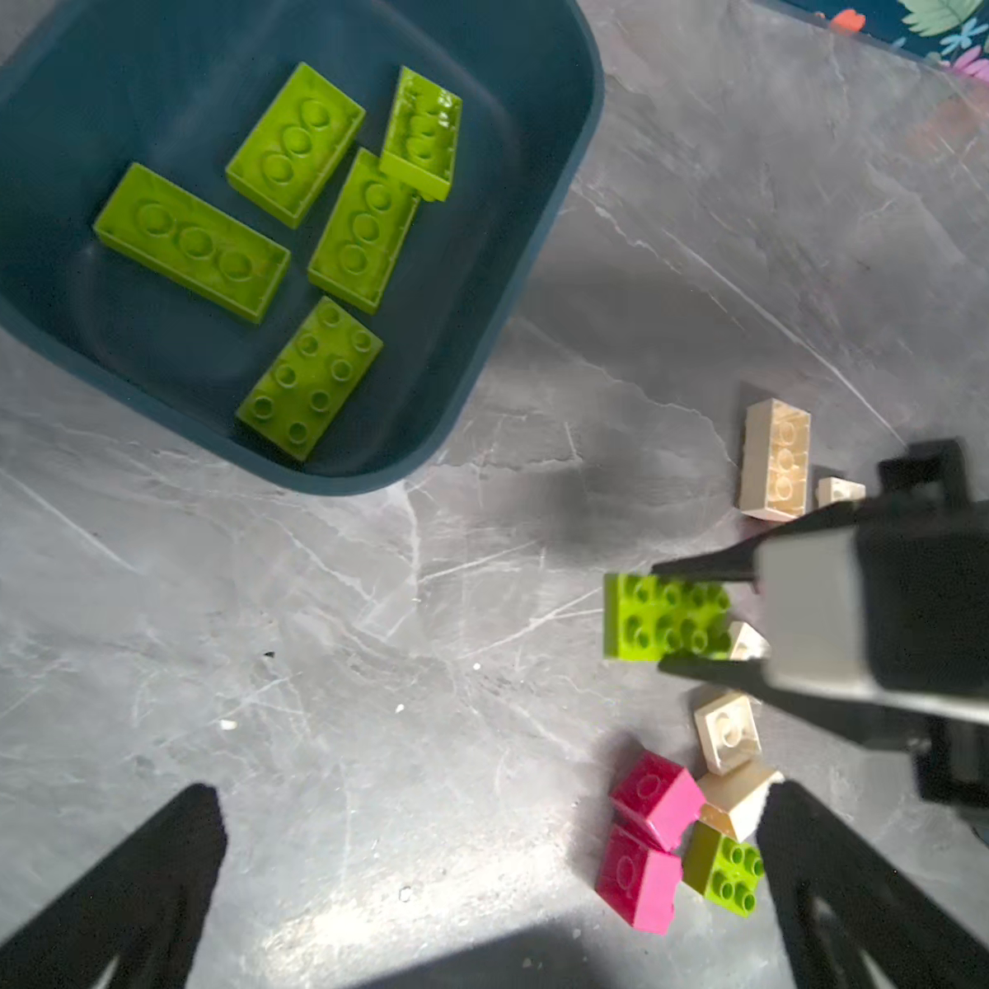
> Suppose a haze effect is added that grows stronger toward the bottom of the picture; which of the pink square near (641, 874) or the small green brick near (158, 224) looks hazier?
The pink square.
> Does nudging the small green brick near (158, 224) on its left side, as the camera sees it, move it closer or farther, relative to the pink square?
Closer.
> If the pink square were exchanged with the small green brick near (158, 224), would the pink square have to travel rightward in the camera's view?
No.
